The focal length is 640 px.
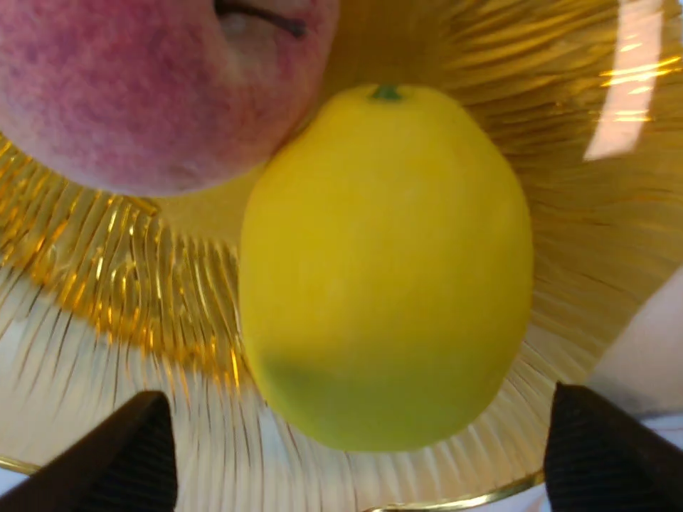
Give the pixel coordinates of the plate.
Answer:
(47, 355)

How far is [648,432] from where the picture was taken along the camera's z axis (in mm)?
104

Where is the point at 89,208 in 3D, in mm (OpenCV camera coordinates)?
(-63, -12, 160)

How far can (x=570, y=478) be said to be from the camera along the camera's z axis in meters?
0.103

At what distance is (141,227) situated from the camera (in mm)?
160

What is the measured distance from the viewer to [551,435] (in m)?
0.115

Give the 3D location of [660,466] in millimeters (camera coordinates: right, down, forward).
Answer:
(45, 30, 93)

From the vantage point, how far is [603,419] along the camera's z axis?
0.107 metres

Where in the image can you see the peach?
[134,85]

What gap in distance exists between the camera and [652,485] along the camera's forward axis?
87mm

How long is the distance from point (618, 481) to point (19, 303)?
0.484ft

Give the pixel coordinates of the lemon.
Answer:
(385,267)

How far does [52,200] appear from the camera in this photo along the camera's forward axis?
15.9 centimetres

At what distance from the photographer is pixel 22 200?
160 millimetres
